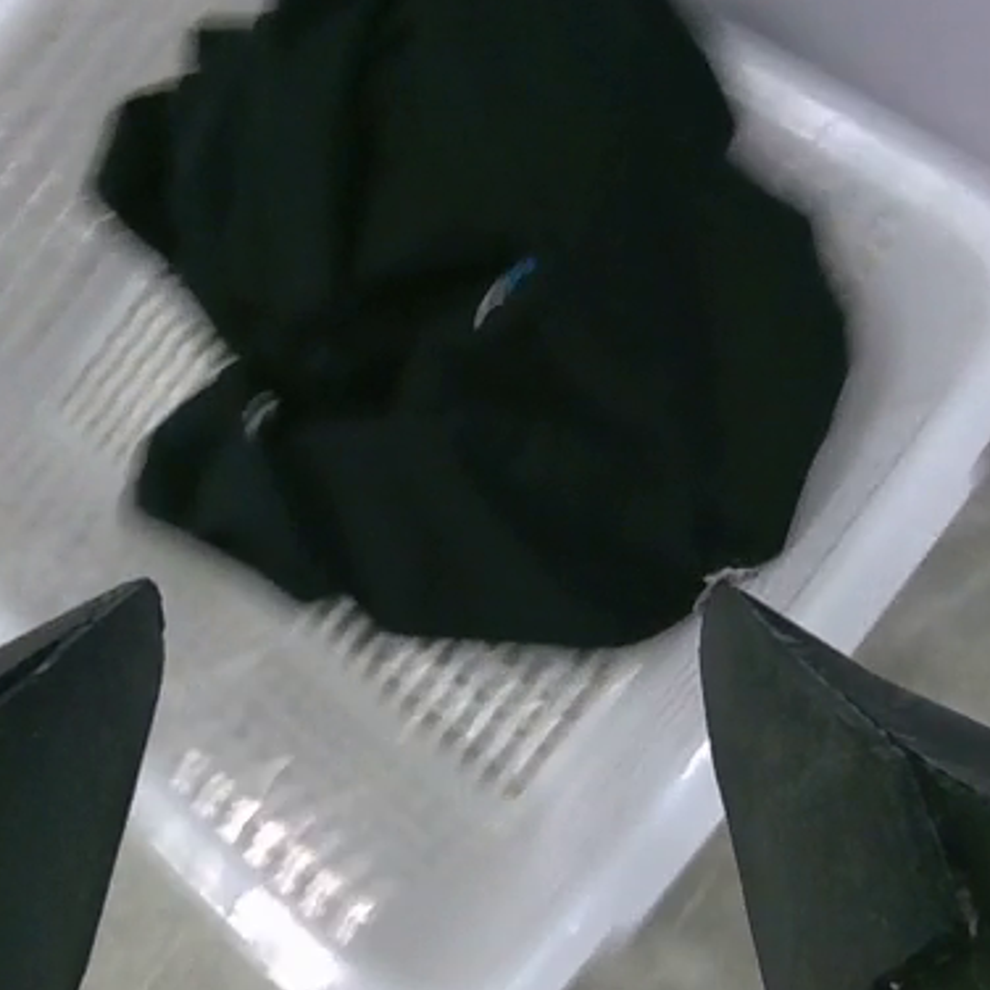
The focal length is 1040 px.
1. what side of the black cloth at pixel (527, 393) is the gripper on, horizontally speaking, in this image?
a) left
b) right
a)
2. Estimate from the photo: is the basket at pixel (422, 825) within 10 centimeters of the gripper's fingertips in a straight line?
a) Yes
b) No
b)
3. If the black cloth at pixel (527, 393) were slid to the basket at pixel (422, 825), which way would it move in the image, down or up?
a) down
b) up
a)
